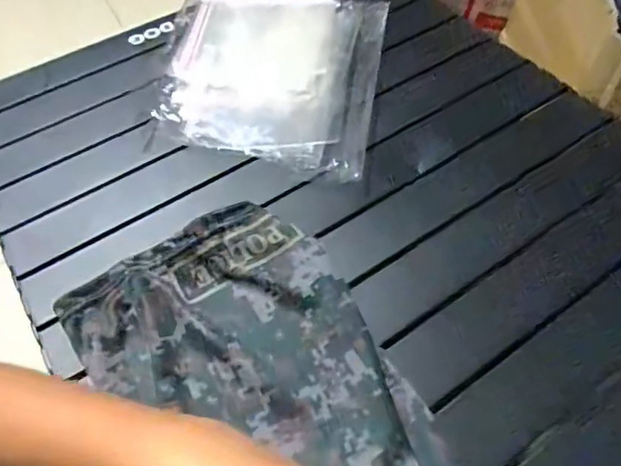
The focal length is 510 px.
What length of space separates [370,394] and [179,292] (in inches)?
7.10

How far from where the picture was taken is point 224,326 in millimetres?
414

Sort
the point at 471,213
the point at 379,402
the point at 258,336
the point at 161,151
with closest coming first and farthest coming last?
the point at 379,402 < the point at 258,336 < the point at 471,213 < the point at 161,151

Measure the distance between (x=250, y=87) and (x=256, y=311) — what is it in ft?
0.92

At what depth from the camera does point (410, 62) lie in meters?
0.60

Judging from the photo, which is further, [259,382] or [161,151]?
[161,151]

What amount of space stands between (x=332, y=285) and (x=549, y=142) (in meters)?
0.29

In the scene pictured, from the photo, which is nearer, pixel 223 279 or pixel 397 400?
pixel 397 400

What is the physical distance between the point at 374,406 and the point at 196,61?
0.44 metres

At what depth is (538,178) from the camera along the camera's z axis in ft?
1.66

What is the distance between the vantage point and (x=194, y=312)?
1.369ft

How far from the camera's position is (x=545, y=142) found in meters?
0.54

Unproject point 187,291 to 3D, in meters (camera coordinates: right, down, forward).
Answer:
(-0.106, 0.051, 0.435)

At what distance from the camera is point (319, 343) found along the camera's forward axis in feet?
1.32

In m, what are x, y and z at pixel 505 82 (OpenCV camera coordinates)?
(0.226, -0.175, 0.589)

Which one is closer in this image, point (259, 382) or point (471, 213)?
point (259, 382)

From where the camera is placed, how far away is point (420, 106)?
562 mm

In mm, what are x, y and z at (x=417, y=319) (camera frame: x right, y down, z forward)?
(88, 71, 417)

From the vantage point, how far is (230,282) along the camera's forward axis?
43.6 centimetres

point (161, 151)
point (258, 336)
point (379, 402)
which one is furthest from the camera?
point (161, 151)

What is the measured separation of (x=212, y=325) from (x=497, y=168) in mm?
321

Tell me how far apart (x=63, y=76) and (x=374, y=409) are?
524 millimetres

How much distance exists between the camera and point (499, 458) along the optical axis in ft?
1.19
